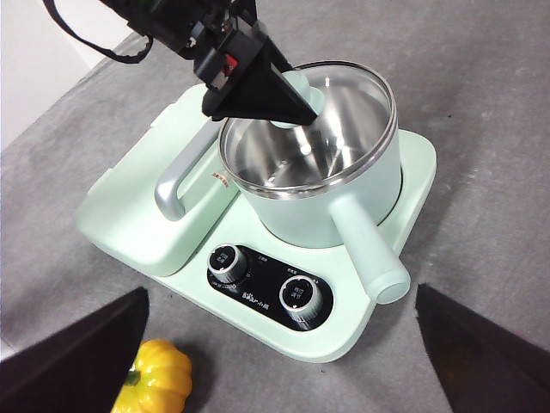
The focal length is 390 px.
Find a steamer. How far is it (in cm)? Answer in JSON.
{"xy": [344, 207], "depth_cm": 29.8}
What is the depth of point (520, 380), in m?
0.075
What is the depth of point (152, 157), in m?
0.470
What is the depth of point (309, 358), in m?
0.310
